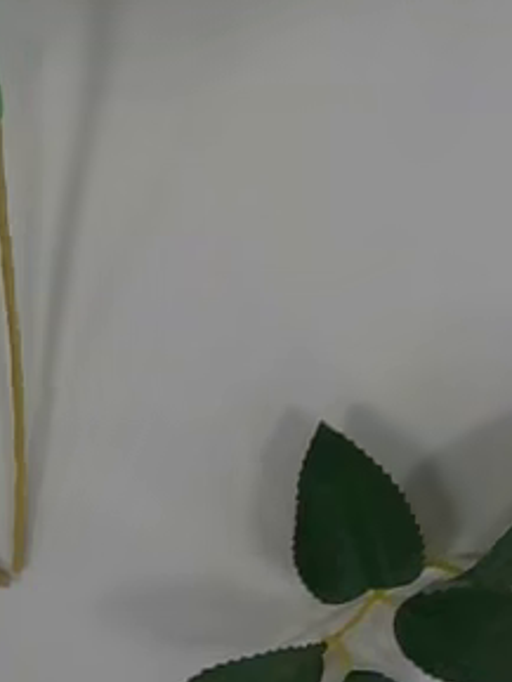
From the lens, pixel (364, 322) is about 221 mm away.
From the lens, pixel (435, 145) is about 201 mm away.
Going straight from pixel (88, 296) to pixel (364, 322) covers 66 mm.
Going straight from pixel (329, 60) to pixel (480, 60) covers 29 mm.
